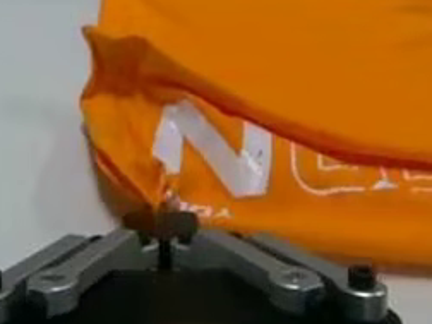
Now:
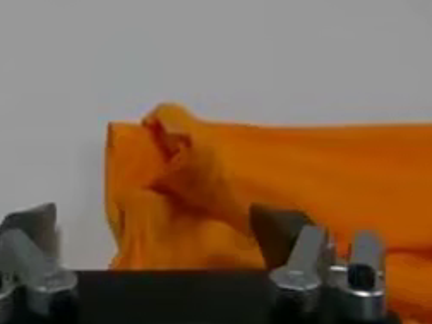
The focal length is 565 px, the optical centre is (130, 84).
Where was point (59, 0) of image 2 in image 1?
[70, 23]
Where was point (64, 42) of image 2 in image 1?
[72, 61]
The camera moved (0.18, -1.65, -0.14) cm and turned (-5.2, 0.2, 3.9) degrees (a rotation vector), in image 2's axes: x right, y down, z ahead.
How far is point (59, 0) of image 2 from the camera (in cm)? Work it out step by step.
In image 1: (70, 23)
Lens distortion: small
Without the rotation = (70, 23) rotated by (5.2, -0.2, -3.9) degrees = (61, -25)
Disparity in y = -25 - 0 = -25 px
Pixels from centre = -25 - 84 = -109 px
Depth = (focal length * move down - pixels from centre * move ahead) / disparity = (565 * (-1.65) - (-109) * (-0.14)) / (-25) = (-932.25 - 15.26) / (-25) = -947.51 / (-25) = 37.9 cm
